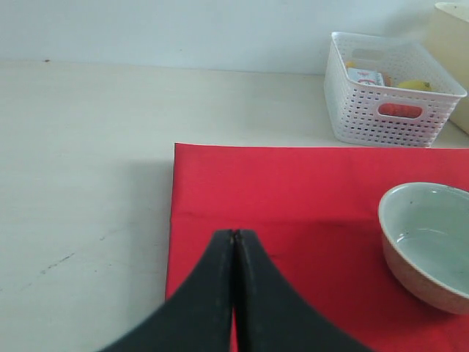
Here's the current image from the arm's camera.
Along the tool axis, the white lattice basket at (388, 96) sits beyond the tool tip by 34cm.
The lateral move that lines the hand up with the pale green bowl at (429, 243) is 18cm right.
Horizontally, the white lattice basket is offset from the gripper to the right.
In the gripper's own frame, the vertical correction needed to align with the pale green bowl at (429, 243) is 12cm down.
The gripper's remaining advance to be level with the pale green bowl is 19cm.
